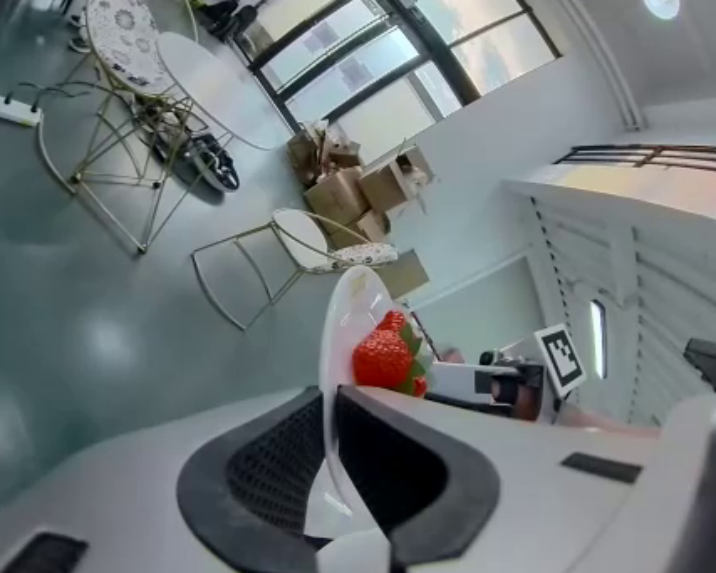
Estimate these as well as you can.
[request] How far off is the spot at pixel (456, 371) from whoever took this picture?
[reply] 0.21m.
[request] The spot at pixel (270, 82) or the spot at pixel (200, 208): which one is farther away from the camera?
[reply] The spot at pixel (270, 82).
[request] Say how much deeper the spot at pixel (373, 92) sits than the spot at pixel (213, 317).
[reply] 2.16m.
[request] What is the distance between the camera and the spot at pixel (477, 173)?
[reply] 3.26m.
[request] So how far is the spot at pixel (373, 92) from the spot at pixel (213, 317)?
[reply] 3.82m.
[request] How far is the spot at pixel (477, 84) from where the picture was taken?
[reply] 2.95m.
